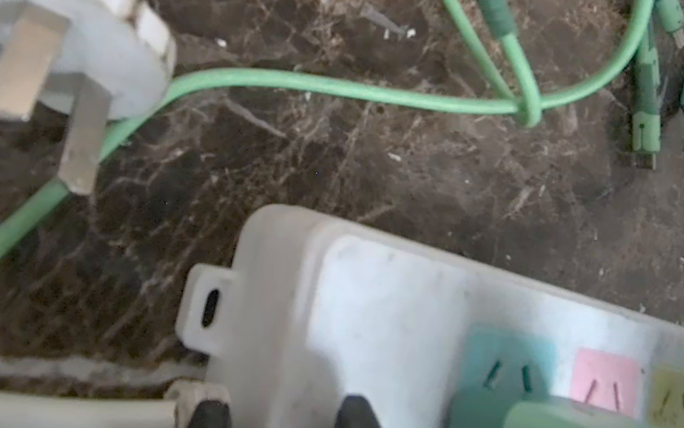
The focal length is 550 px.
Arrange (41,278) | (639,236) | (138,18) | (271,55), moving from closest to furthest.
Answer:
(138,18) → (41,278) → (271,55) → (639,236)

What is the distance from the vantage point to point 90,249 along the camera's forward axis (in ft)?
0.332

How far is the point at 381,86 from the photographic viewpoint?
0.143m

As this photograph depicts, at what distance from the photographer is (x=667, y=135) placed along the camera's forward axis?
0.246 m

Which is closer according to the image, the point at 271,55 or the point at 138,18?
the point at 138,18

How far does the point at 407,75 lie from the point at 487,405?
77 mm

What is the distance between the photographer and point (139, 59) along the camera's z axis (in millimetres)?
76

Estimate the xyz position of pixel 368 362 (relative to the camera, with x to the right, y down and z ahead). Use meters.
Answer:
(0.004, 0.025, 0.107)

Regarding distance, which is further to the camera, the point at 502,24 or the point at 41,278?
the point at 502,24

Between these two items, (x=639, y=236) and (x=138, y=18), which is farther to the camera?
(x=639, y=236)

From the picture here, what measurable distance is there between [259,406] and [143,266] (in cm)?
3.4

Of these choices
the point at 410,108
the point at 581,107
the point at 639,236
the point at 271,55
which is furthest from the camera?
the point at 639,236

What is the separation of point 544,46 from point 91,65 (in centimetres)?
15.6

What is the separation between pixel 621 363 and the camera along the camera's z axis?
6.50 inches

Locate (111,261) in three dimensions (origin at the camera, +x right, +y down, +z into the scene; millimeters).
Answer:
(-45, 8, 104)

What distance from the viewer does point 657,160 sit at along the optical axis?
0.792 ft

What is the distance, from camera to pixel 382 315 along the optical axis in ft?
0.355

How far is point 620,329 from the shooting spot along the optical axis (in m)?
0.164

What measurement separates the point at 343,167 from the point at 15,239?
0.075 metres

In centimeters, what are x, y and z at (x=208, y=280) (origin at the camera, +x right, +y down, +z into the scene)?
(-2.7, 1.2, 10.9)

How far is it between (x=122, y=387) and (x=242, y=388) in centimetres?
2.6

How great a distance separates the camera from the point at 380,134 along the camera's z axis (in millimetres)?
145

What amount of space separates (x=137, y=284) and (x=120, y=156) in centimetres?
2.4
